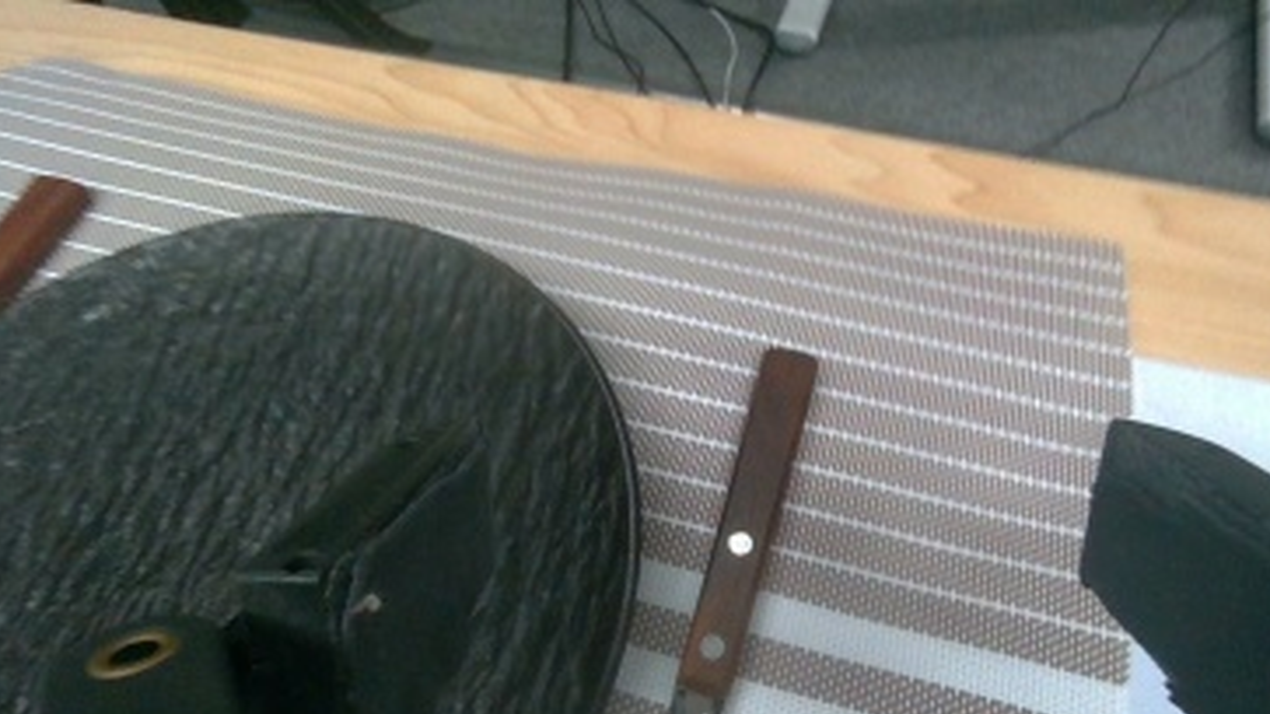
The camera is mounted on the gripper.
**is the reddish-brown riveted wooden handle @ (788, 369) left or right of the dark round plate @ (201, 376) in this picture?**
Right

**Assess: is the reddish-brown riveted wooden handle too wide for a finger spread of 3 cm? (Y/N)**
N

